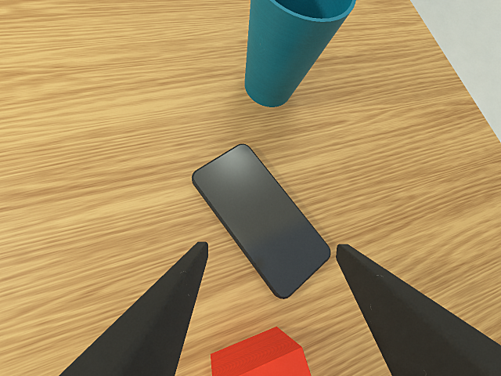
How far would the fingers have to move in a straight line to touch the phone at pixel [261, 219] in centimetres?
I estimate 9.5 cm.
left shift needed to align gripper with the cup at pixel [287, 44]? True or false?
false
left or right to line up w/ the spot at [364, 45]?
Pretty sure it's right.
Sideways, where's the spot at [391, 108] compared to the fingertips in centimetres?
Just about 16.6 cm right.
Should the TCP slide left or right to align with the spot at [330, 63]?
Right, I think.
I'd like the distance from the camera to the cup at pixel [287, 44]. Report lengths in centimetres.
18.5 cm or so.
What forward distance along the tool axis separates the fingertips from the spot at [364, 45] in centimetres?
25.7 cm more.
